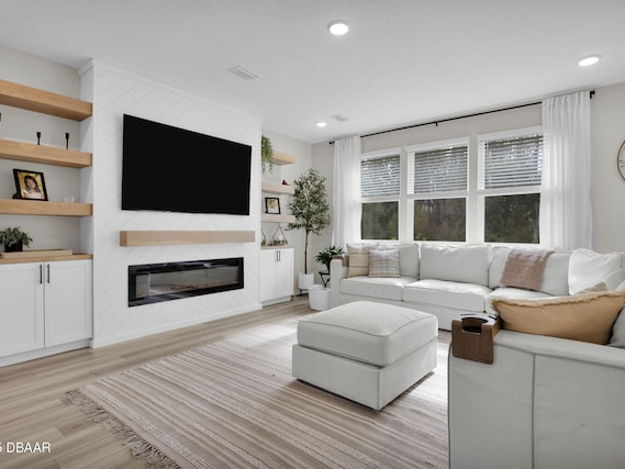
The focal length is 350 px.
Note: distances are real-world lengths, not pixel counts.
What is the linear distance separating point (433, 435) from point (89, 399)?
2.16 meters

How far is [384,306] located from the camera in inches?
107

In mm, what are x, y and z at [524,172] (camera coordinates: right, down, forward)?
(2660, -771, 4343)

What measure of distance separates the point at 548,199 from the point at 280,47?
135 inches

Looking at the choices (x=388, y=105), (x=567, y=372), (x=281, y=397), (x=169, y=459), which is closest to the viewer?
(x=567, y=372)

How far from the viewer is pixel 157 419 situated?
2054mm

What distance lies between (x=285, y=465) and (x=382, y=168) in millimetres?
4681

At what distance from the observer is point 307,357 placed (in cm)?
246

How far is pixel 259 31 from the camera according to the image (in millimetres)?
2763

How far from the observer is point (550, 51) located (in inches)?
118

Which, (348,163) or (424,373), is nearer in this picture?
(424,373)

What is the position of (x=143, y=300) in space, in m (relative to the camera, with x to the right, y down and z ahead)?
(-1.79, 0.70, 3.67)

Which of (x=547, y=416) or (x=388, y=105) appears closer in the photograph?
(x=547, y=416)

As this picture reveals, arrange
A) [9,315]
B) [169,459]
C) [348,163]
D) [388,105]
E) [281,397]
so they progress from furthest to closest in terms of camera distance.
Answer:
[348,163], [388,105], [9,315], [281,397], [169,459]

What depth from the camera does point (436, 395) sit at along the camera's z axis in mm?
2346

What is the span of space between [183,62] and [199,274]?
2.32 metres

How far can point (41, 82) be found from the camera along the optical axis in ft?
10.5

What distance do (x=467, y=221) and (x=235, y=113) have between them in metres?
3.43

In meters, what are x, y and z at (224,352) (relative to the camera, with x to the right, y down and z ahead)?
(-0.80, 1.08, 3.17)

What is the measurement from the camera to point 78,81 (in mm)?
3461

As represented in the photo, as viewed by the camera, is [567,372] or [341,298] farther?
[341,298]

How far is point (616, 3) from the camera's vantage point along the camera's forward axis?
2.39 m

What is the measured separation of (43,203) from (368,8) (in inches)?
120
